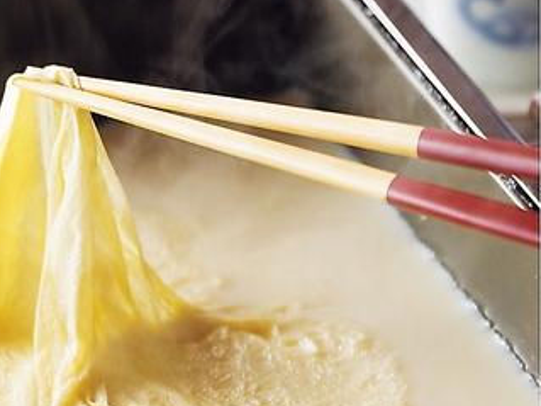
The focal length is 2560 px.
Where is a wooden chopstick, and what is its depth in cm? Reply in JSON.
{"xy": [307, 167], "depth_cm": 71.5}
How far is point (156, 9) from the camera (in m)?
0.871
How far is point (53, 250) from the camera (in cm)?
77.9
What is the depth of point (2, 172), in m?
0.784
